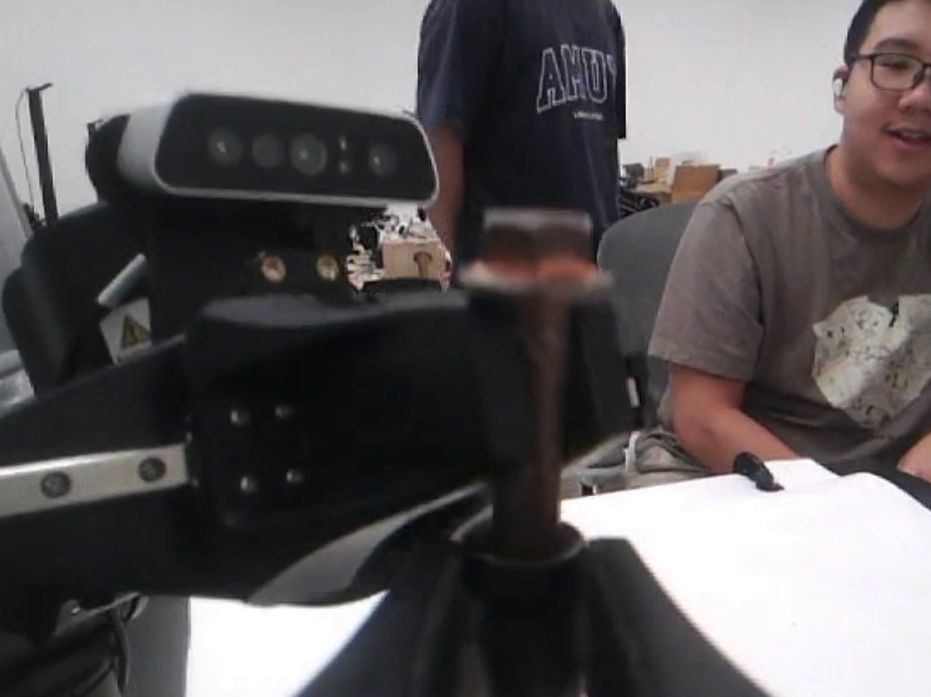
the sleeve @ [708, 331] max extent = 17.8 cm
